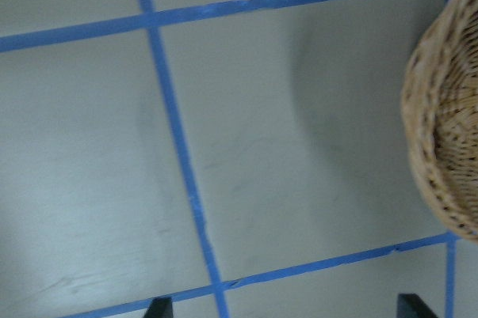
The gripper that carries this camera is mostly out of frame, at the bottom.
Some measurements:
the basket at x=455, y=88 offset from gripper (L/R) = right: 15.4cm
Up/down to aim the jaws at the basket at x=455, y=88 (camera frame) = up
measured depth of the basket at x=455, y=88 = 30.5cm
